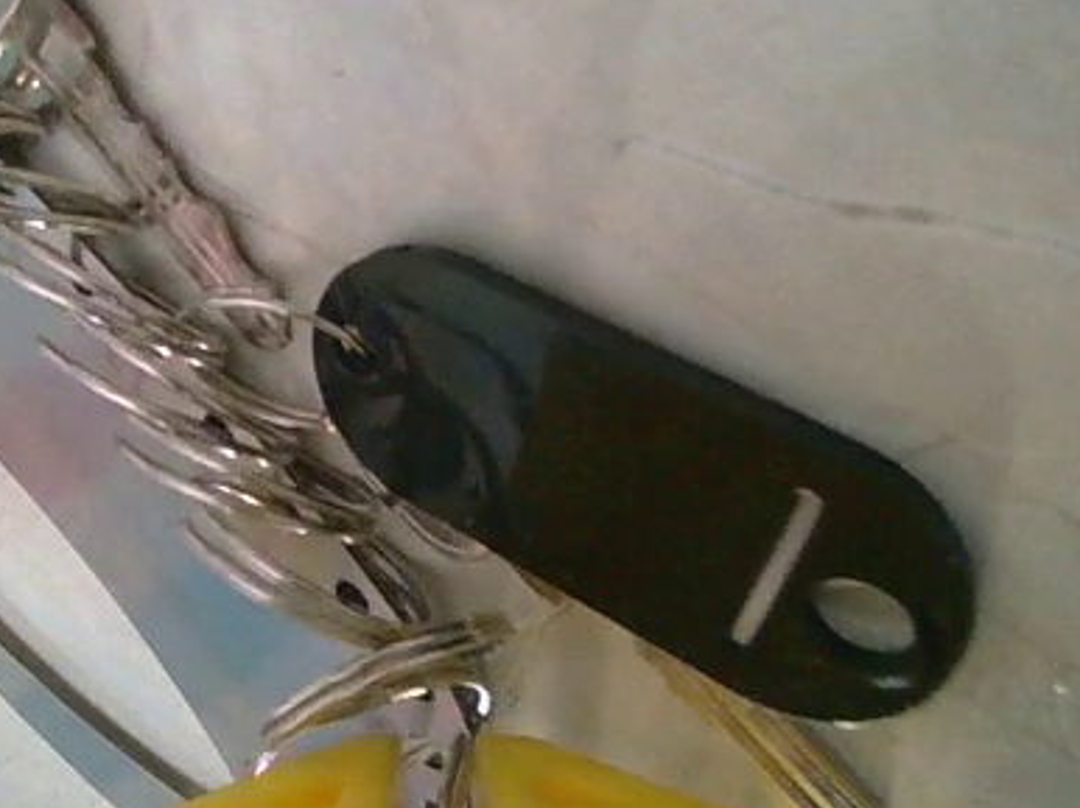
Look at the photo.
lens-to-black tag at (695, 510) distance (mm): 71
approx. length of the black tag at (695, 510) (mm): 43
